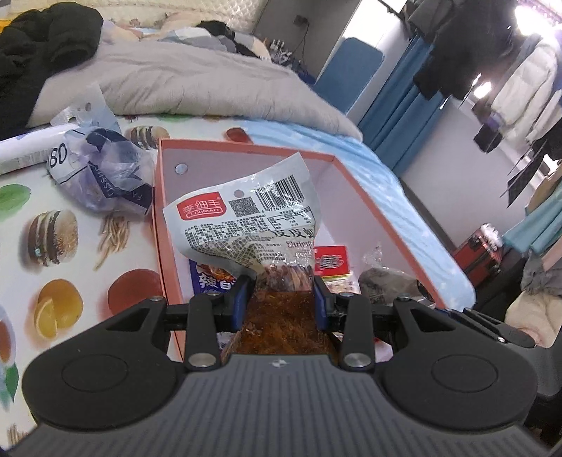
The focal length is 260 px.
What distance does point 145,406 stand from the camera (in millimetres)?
40

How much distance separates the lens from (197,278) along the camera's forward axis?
0.996 feet

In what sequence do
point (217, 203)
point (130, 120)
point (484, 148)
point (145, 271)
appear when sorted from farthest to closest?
1. point (484, 148)
2. point (130, 120)
3. point (145, 271)
4. point (217, 203)

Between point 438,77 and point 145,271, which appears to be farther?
point 438,77

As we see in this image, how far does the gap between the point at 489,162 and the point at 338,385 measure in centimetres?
220.7

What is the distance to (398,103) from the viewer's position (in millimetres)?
1937

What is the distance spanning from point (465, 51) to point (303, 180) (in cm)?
132.7

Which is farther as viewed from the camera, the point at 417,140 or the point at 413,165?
the point at 413,165

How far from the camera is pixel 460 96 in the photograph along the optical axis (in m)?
1.045

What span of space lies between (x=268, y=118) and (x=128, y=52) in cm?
45.9

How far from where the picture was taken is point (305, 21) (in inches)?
63.04

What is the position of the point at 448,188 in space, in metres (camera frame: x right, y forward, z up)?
(1.389, 1.847, 0.272)

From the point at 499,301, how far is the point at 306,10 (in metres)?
2.351

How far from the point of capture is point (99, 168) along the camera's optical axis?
287mm

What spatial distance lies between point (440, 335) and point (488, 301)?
1.614 m

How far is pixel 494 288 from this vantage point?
1.099 m

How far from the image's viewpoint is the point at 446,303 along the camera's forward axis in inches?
19.32

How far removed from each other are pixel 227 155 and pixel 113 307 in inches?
10.15

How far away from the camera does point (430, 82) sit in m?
1.061

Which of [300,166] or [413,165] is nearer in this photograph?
[300,166]

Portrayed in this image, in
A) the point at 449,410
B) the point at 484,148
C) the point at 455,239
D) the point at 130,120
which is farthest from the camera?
the point at 455,239

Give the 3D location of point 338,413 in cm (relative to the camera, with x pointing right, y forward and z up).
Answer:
(1.2, 4.2, -3.9)

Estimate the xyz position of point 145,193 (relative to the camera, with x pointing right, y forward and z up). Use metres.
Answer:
(-0.187, 0.328, 0.039)
